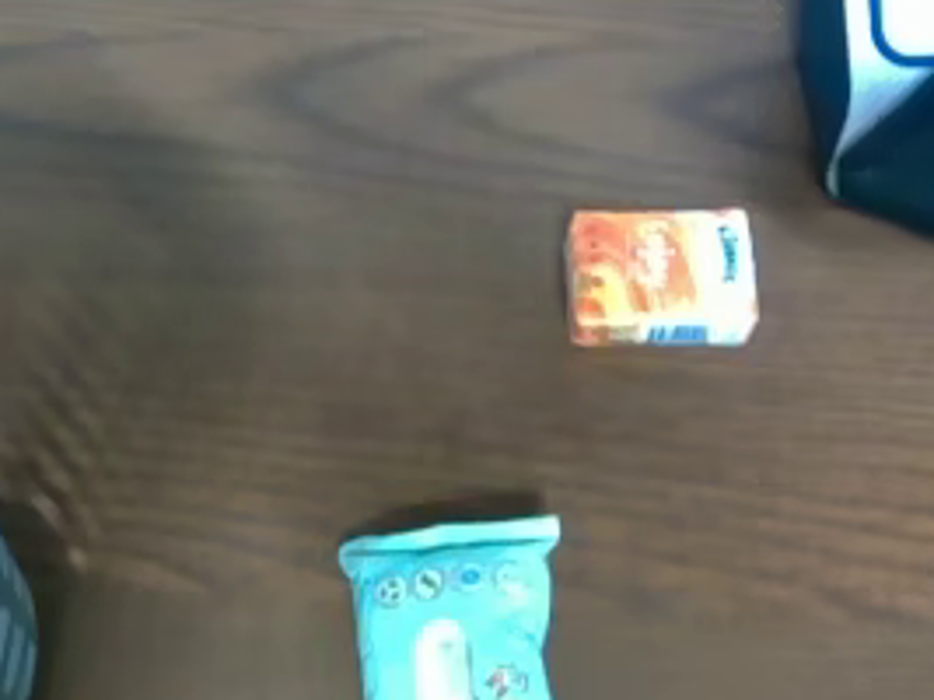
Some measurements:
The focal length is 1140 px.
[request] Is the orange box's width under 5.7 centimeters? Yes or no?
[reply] No.
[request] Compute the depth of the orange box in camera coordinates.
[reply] Approximately 47.6 centimeters.
